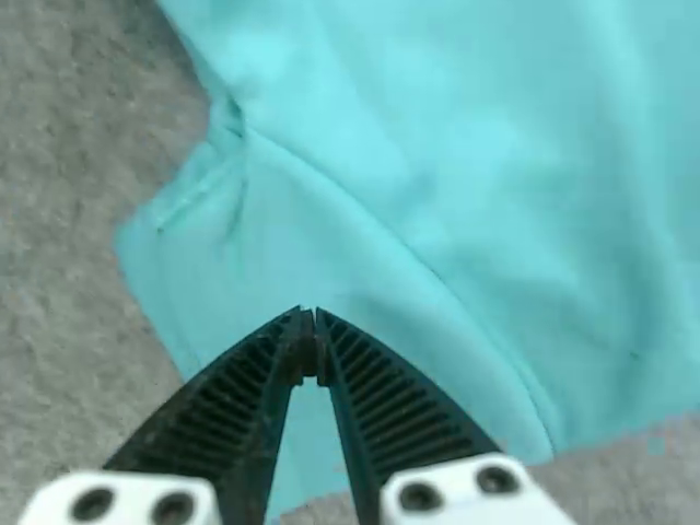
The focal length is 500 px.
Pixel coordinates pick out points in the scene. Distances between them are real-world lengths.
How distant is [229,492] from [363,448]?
2.3cm

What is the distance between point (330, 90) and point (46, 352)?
0.379ft

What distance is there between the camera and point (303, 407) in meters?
0.162

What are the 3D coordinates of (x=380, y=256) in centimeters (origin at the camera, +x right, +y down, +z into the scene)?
(1.0, 0.0, 14.0)

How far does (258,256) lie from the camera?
0.462 feet

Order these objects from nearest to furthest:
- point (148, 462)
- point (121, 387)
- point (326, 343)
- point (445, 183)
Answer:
point (148, 462) → point (326, 343) → point (445, 183) → point (121, 387)

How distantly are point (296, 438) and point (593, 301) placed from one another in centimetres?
10.4

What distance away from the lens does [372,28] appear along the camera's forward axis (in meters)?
0.123

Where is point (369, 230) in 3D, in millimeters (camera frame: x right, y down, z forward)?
(7, -7, 137)

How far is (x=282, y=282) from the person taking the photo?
14.4 cm

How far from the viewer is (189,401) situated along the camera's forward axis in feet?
0.304

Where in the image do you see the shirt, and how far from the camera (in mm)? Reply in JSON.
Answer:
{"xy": [439, 141], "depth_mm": 133}

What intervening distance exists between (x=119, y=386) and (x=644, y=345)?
0.540 ft

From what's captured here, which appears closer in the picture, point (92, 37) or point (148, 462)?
point (148, 462)

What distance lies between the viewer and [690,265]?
0.146 m

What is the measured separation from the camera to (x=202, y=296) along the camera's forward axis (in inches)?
5.78

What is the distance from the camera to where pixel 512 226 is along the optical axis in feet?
0.467

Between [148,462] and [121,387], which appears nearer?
[148,462]
